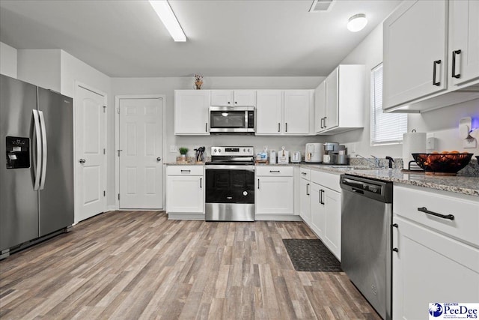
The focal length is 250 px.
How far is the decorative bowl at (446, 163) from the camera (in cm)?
152.5
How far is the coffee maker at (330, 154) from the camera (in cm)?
359.4
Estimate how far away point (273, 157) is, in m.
4.199
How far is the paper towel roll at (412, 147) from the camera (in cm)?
194.1
